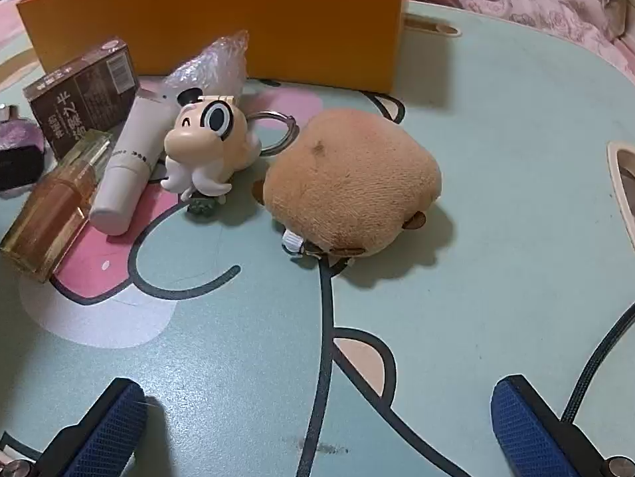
Prompt: Jaw opening for the brown plush seen at (353, 181)?
Response: That'd be about 4.4 centimeters.

Prompt: Report the depth value at the brown plush seen at (353, 181).
Response: 12.0 centimeters, roughly.

